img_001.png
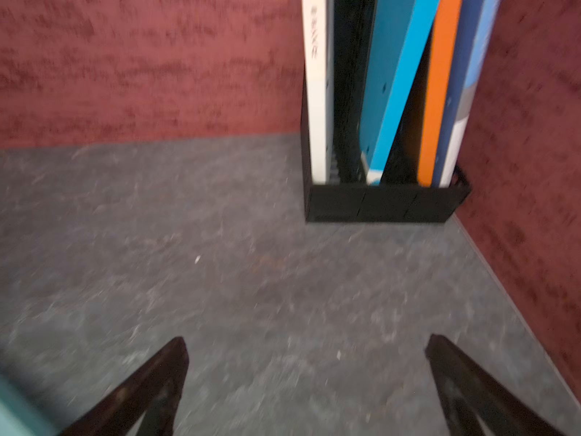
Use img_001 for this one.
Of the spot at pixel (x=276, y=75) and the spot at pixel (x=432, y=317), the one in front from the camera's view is the spot at pixel (x=432, y=317).
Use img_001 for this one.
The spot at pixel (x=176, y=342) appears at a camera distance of 4in.
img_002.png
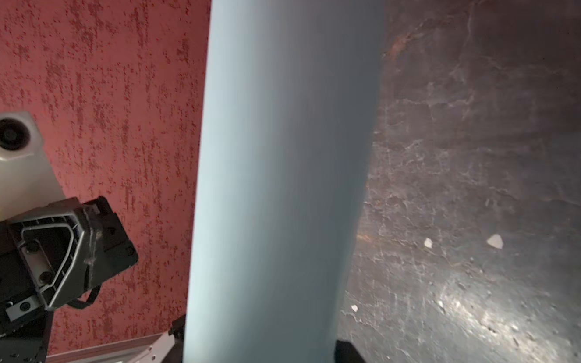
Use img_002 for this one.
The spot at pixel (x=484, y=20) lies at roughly 9in from the camera.
